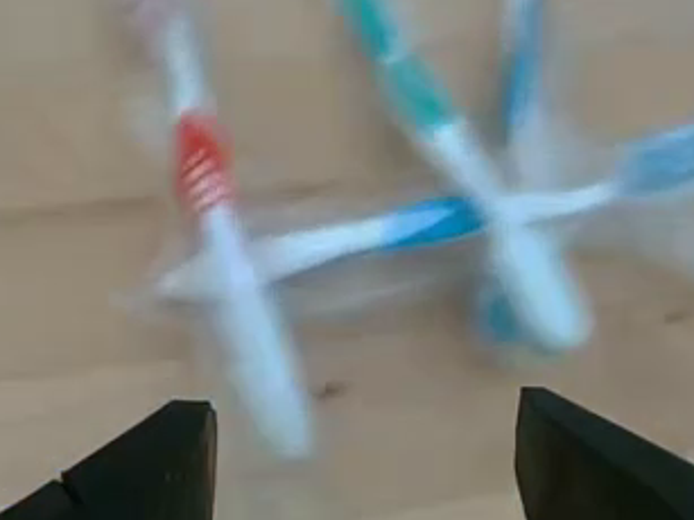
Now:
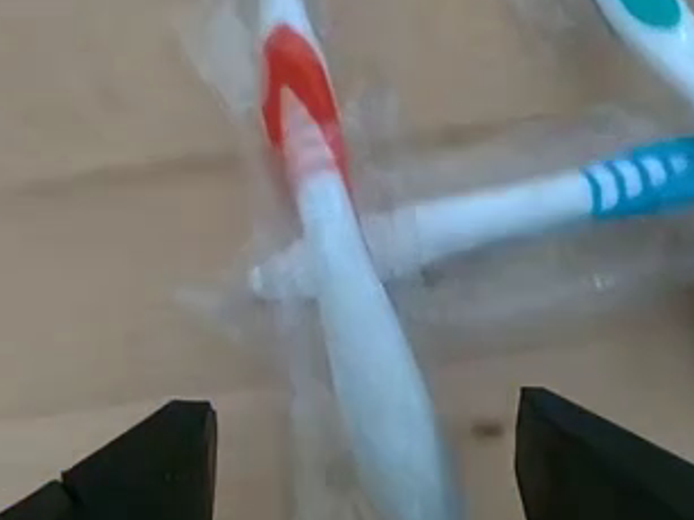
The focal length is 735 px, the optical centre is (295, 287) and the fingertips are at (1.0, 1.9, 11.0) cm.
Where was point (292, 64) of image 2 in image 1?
[200, 136]
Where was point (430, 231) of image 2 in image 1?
[285, 255]
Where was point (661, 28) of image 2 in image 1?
[432, 124]
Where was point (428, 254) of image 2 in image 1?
[284, 270]
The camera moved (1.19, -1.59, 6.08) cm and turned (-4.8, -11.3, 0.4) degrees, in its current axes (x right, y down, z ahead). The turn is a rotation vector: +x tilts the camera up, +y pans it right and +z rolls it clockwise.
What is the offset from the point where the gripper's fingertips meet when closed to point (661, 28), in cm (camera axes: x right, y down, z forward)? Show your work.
Same point in image 1: (432, 124)
Lens distortion: small
Corrected for the turn = (432, 124) rotated by (4.8, 11.3, -0.4) degrees = (594, 44)
Shift in x = 594 - 661 = -67 px
Pixels from centre = 594 - 295 = 299 px
Depth = (focal length × move right - pixels from centre × move ahead) / shift = (735 × 1.19 - 299 × 6.08) / (-67) = (874.65 - 1817.92) / (-67) = -943.27 / (-67) = 14.1 cm
Right of the camera = (x - centre x) × depth / focal length = (661 - 295) × 14.1 / 735 = 7.0 cm
Down from the camera = (y - centre y) × depth / focal length = (28 - 287) × 14.1 / 735 = -5.0 cm
From the fingertips = (right, down, depth) - fingertips = (7.0, -5.0, 14.1) - (1.0, 1.9, 11.0) = (6.0, -6.9, 3.1) cm
Between the fingers? no
